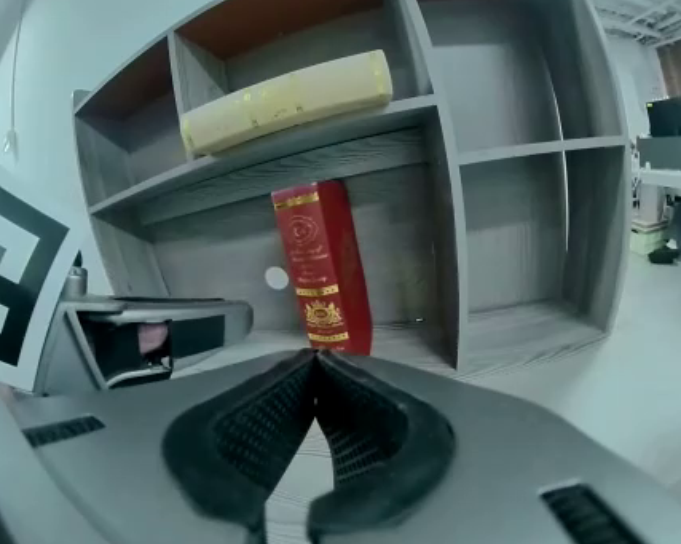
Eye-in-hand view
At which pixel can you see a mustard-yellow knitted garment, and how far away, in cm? I can't answer that: there isn't a mustard-yellow knitted garment in the photo.
